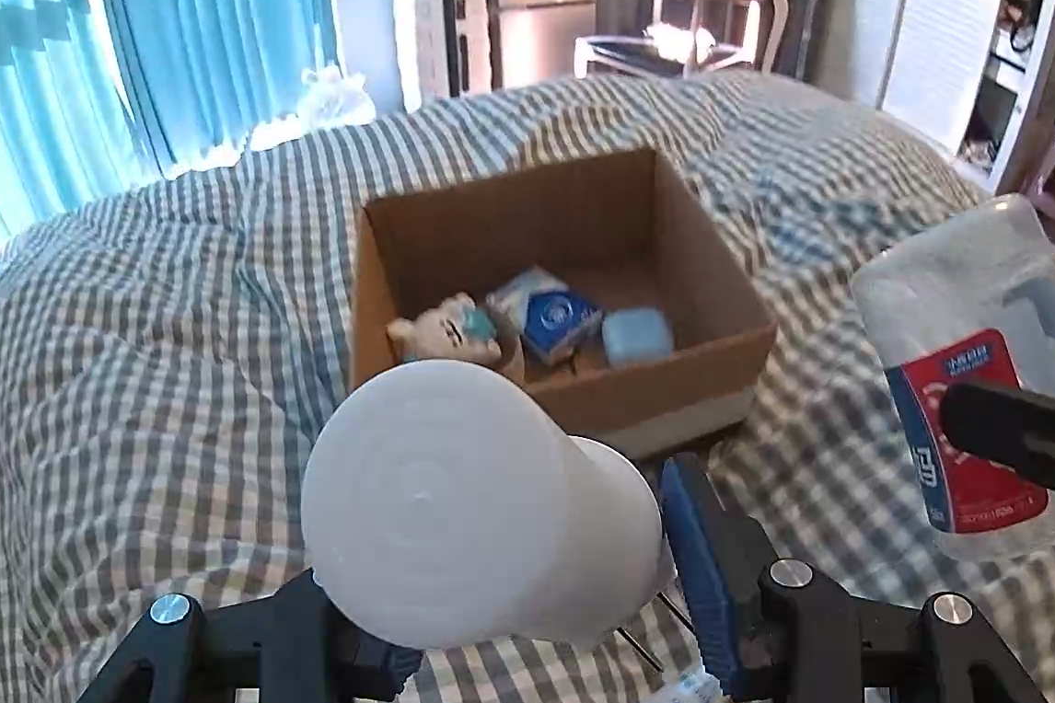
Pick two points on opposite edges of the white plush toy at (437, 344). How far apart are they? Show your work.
True size ≈ 6.7 cm
Edge pixels: (401, 359), (493, 323)
Size in the image = √((493 − 401)² + (359 − 323)²) = 99 px
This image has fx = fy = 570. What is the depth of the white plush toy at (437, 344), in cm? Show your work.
Distance = focal length × true size / size in the image = 570 × 6.7 / 99 = 38.6 cm
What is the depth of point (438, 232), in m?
0.399
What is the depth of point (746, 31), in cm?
165.8
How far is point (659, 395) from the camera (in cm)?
28.6
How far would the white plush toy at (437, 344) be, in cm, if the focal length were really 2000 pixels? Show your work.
Distance = focal length × true size / size in the image = 2000 × 6.7 / 99 = 135.4 cm
